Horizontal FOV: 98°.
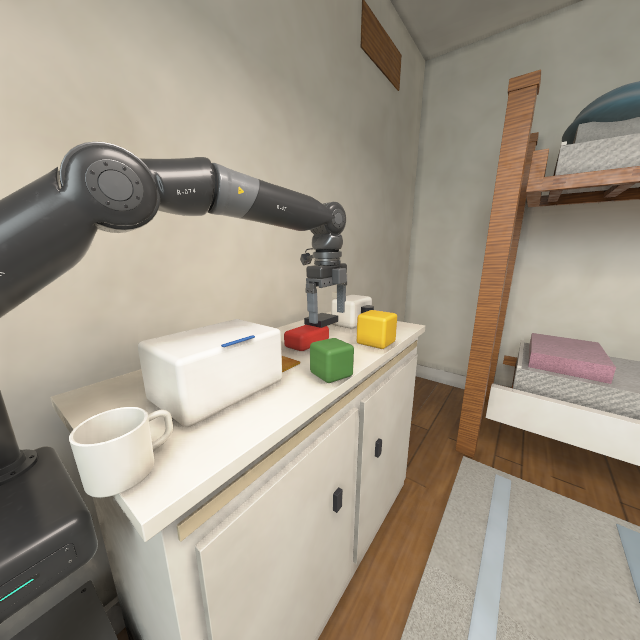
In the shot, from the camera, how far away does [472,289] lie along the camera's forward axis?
2243 millimetres

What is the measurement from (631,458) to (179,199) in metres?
2.012

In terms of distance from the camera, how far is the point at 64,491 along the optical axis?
0.432m

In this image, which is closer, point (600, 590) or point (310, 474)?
point (310, 474)

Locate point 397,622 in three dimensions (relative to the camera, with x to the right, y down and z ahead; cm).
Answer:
(25.5, 99.6, 90.4)

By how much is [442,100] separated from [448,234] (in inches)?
39.40

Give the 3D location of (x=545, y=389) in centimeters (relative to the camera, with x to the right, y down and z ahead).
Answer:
(121.0, 37.3, 147.3)

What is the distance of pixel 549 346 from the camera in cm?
160.9

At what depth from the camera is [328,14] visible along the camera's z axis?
48.32 inches

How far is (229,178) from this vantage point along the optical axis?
44.4 centimetres

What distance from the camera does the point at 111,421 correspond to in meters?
0.427

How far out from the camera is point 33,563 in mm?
355

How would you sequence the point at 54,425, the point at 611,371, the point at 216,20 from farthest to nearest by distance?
the point at 611,371
the point at 216,20
the point at 54,425

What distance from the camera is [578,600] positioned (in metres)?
0.942

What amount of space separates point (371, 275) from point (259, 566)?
169.5 cm

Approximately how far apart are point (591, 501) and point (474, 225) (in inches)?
71.57

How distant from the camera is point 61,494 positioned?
42.6cm

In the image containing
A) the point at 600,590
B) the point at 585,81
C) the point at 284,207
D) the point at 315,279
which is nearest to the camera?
the point at 284,207

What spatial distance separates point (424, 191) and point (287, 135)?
1579mm

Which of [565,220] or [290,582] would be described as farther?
[565,220]

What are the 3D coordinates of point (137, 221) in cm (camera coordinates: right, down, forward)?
(-24.5, -13.2, 36.9)

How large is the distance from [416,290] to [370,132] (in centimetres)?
135.0

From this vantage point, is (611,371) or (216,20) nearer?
(216,20)
